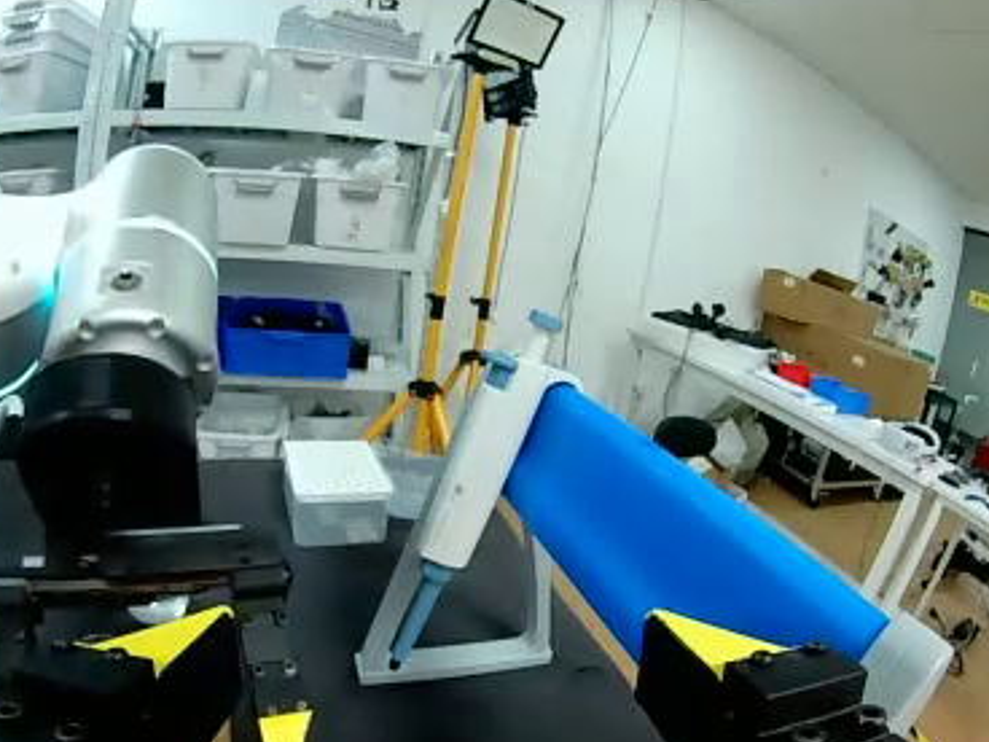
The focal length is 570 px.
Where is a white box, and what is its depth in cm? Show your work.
Location: (334, 477)
Edge pixels: (285, 495), (390, 490)
Span in pixels = √((390 - 285)² + (495 - 490)²) = 105 px
Physical span ≈ 10.8 cm
Depth = focal length · physical span / span in pixels = 570 · 10.8 / 105 = 58.6 cm
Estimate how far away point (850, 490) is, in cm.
294.2
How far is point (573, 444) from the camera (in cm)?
26.3
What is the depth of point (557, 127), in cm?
231.5
